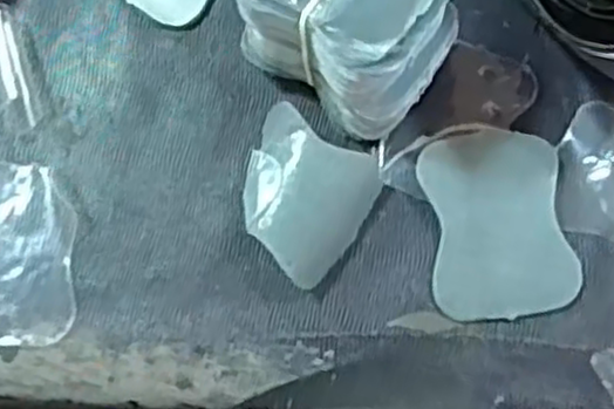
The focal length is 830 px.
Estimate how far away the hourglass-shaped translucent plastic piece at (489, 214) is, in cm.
34.4
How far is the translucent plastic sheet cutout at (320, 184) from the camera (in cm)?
34.6
